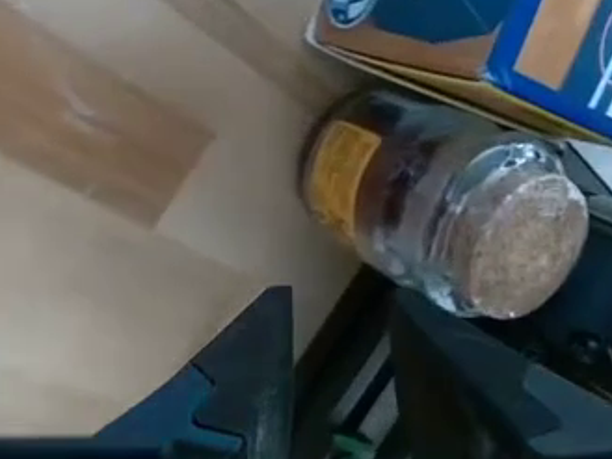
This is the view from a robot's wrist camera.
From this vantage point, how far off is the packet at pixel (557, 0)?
Approximately 10 cm.

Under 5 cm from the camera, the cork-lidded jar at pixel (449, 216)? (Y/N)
N.

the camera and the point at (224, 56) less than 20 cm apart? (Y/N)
Y.

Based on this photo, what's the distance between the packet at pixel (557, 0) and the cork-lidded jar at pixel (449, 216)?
Approximately 4 cm.

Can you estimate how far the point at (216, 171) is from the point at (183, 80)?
Approximately 2 cm.

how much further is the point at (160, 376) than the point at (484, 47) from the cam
Approximately 6 cm.

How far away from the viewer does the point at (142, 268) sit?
Approximately 14 cm.

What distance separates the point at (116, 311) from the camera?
Approximately 14 cm.

